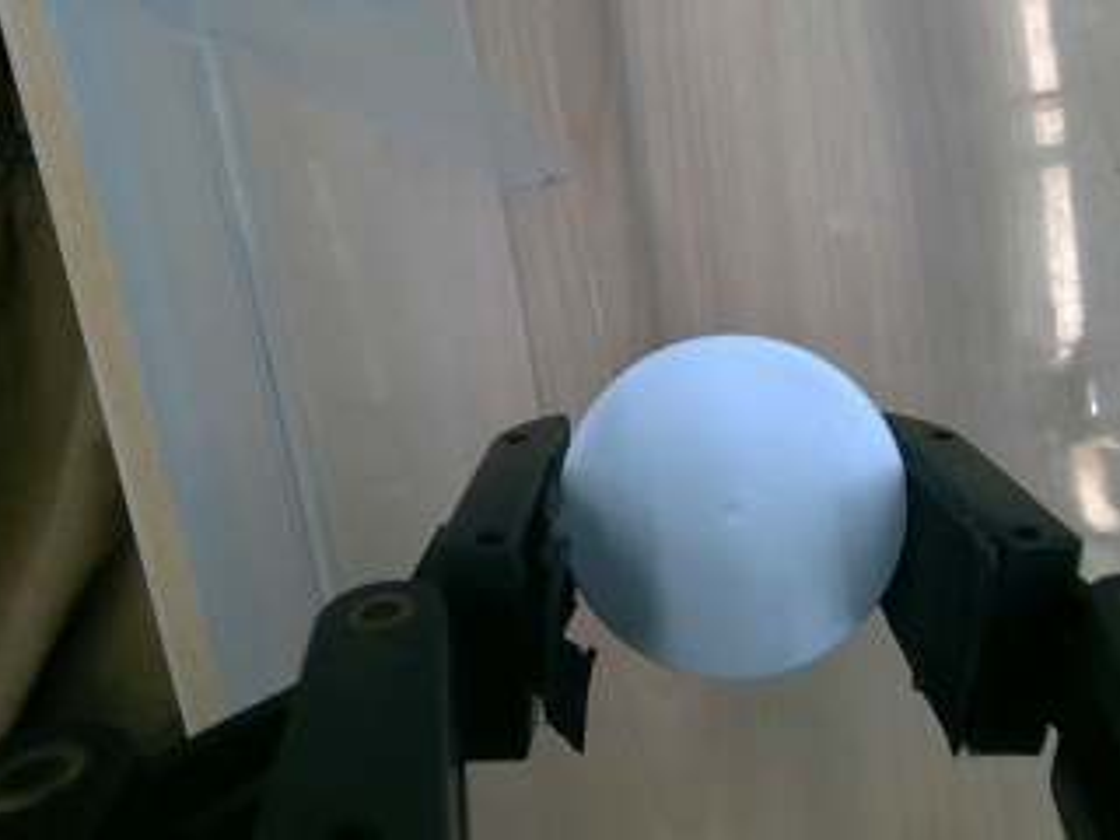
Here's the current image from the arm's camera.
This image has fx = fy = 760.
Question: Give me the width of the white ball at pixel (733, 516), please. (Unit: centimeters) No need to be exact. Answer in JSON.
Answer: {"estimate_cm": 4}

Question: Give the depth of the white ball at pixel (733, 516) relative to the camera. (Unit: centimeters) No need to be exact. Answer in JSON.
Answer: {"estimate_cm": 8}

